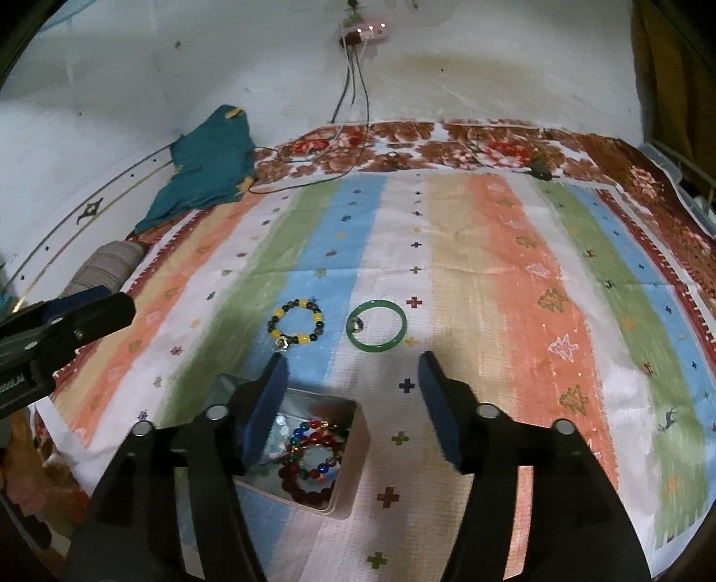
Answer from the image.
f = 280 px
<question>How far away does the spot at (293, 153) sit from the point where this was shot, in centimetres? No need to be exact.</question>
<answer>Approximately 89 centimetres.</answer>
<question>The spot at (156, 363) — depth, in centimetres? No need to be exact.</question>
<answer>Approximately 32 centimetres.</answer>
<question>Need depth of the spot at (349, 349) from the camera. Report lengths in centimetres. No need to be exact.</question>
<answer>Approximately 31 centimetres.</answer>
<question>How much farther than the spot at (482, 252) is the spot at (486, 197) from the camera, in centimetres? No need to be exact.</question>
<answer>Approximately 13 centimetres.</answer>
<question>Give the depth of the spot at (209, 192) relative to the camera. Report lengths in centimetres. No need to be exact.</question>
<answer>Approximately 77 centimetres.</answer>
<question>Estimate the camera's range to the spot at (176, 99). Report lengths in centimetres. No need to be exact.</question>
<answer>Approximately 85 centimetres.</answer>
